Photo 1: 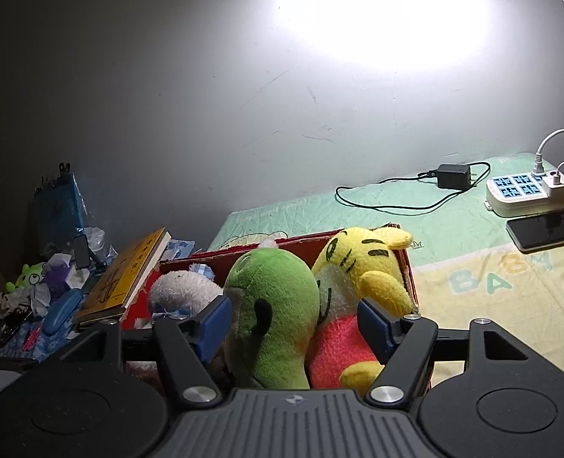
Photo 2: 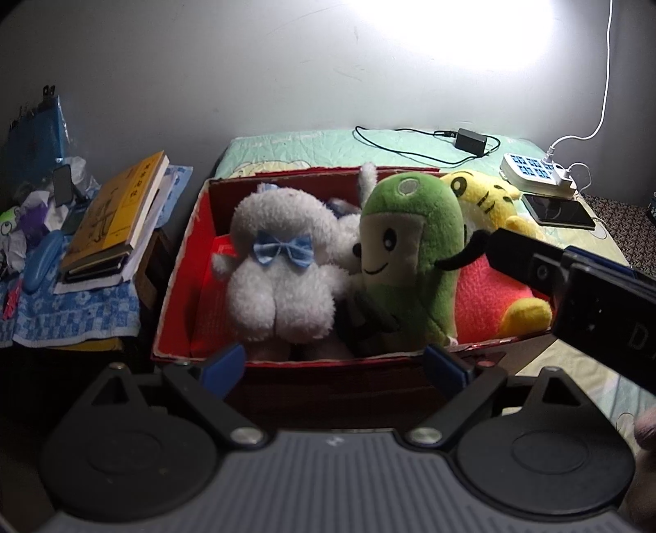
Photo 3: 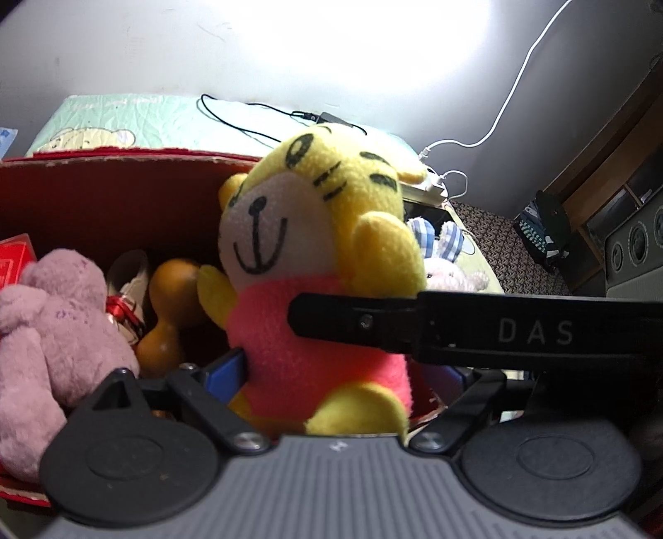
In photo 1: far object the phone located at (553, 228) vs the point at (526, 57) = point at (526, 57)
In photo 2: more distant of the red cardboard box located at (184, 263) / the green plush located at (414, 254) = red cardboard box
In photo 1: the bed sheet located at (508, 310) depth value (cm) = 29.9
